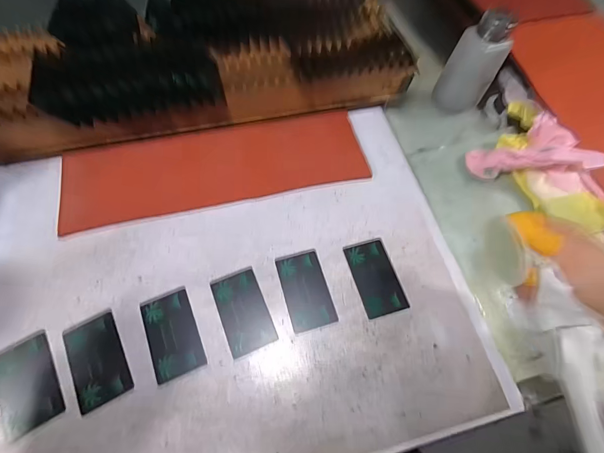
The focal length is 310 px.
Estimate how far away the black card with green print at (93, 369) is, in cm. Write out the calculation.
Opposite edges: (84, 322), (108, 401)
Actual size ≈ 8.2 cm
Apparent size = √((108 − 84)² + (401 − 322)²) = 83 px
Distance from the camera = focal length × actual size / apparent size = 310 × 8.2 / 83 = 30.6 cm
